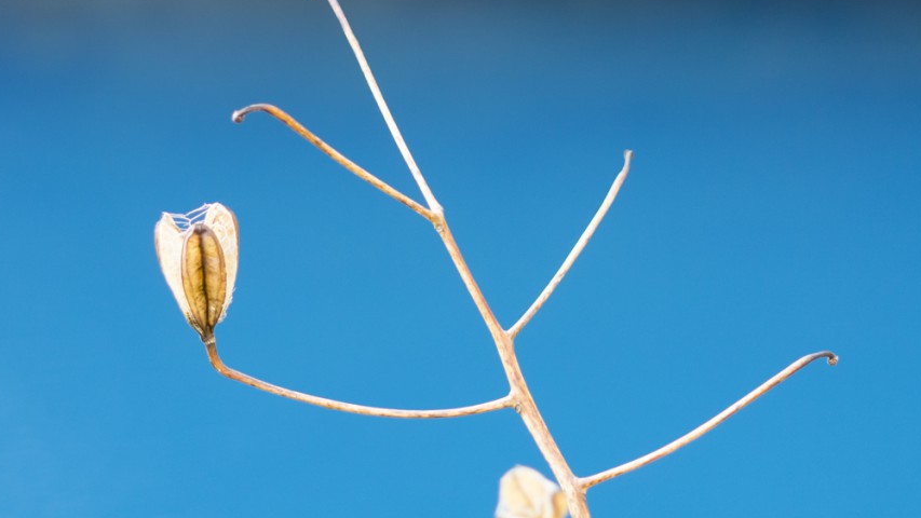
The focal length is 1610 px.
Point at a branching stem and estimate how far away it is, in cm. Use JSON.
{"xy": [517, 394], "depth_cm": 35.5}
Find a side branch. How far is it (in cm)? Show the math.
Location: (349, 405)
Edges: (212, 365), (512, 405)
Apparent size = sqrt((512 - 212)^2 + (405 - 365)^2) = 303 px
Actual size ≈ 6.6 cm
Distance from the camera = focal length * actual size / apparent size = 1610 * 6.6 / 303 = 35.1 cm
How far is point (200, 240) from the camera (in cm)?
35.8
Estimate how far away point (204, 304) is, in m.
0.36
